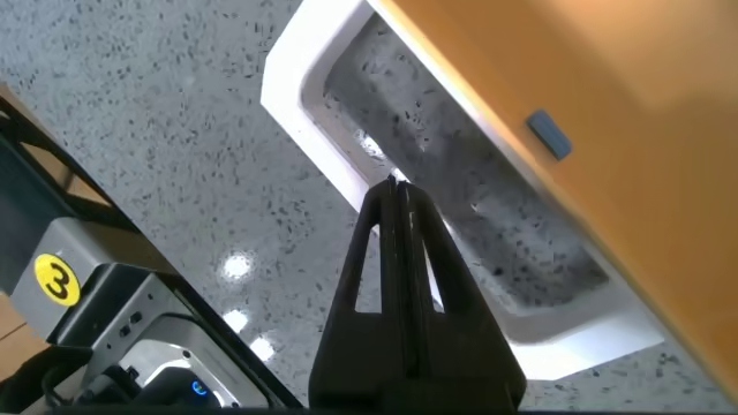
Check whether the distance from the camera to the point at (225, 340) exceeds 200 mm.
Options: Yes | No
Yes
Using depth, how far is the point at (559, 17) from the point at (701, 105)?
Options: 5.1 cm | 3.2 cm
5.1 cm
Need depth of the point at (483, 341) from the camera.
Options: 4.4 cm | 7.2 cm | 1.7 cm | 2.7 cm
7.2 cm
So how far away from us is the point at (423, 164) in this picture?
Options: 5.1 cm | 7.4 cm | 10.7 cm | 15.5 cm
15.5 cm
